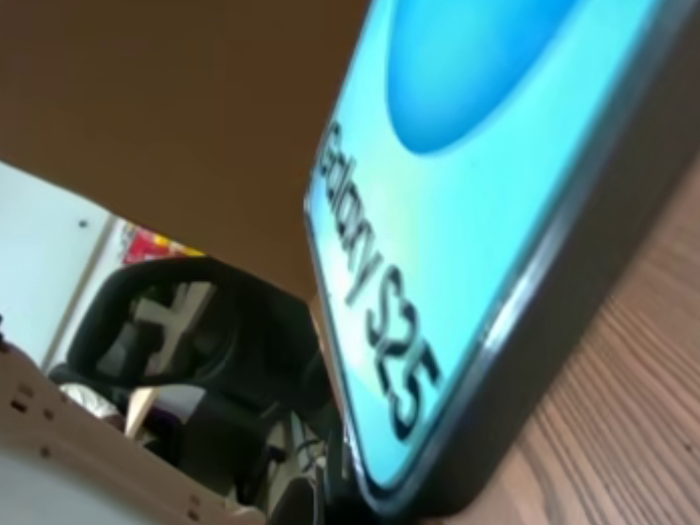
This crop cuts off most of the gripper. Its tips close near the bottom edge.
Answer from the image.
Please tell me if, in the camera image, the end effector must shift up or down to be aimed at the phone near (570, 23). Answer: Up
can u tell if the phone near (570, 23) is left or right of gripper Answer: Right
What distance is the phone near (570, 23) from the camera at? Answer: 4.7 cm
